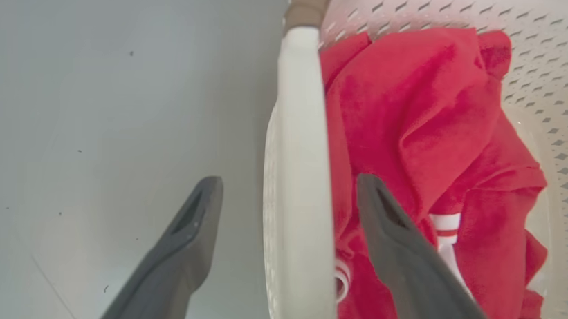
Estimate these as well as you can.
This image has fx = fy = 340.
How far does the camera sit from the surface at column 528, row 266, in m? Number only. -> 0.192
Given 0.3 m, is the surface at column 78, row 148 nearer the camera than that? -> Yes.
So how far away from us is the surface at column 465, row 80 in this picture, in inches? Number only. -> 6.4
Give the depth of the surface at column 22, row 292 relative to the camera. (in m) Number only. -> 0.201
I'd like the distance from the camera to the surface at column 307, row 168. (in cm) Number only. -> 7.4
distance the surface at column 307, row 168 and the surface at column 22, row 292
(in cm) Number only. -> 21.5
